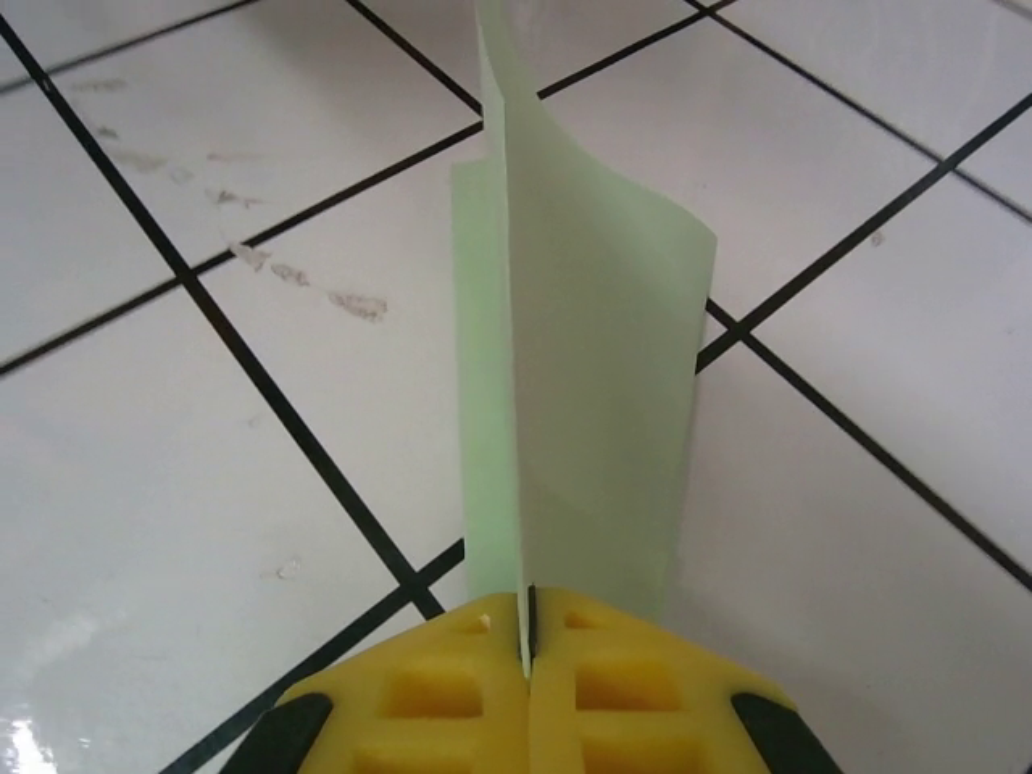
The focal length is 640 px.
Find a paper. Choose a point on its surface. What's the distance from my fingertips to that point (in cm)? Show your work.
Where the fingertips would meet: pixel (529, 629), depth ≈ 9.3 cm
Paper: pixel (582, 270), depth ≈ 16.6 cm
Forward = object depth − fingertip depth = 16.6 − 9.3 = 7.3 cm
Right of the fingertips ≈ 1.5 cm
Down from the fingertips ≈ -6.7 cm
Total distance = √(forward² + right² + down²) = √(7.3² + 1.5² + (-6.7)²) = 10.0 cm
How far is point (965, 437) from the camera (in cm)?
14.9
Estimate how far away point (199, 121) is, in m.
0.190
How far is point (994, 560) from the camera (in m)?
0.135
